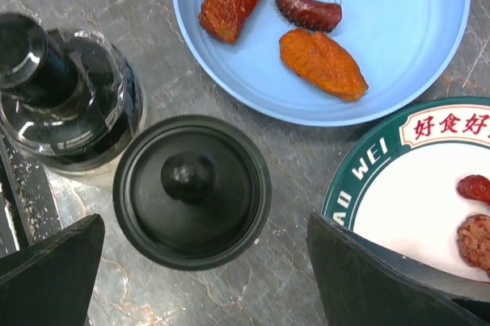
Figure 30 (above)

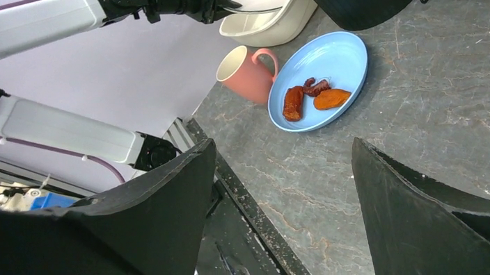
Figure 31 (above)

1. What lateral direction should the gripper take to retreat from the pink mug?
right
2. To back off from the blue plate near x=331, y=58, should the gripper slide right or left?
left
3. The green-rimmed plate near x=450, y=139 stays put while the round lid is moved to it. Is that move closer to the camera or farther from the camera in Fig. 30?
farther
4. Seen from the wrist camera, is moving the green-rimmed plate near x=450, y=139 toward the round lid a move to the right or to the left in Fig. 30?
left
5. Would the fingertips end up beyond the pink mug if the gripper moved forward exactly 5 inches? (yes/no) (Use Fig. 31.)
No.
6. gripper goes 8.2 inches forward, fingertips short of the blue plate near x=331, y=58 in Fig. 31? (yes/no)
Yes.
